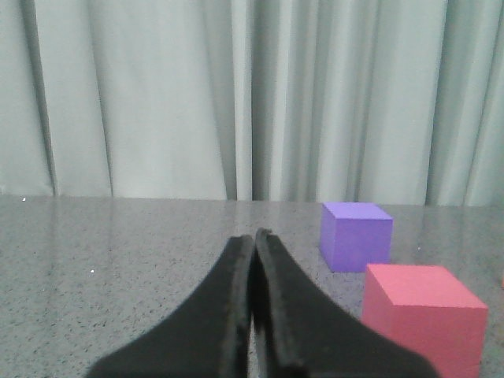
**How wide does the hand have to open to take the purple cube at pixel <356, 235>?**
Looks like 8.0 centimeters.

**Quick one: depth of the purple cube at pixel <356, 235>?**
40.8 centimeters, roughly.

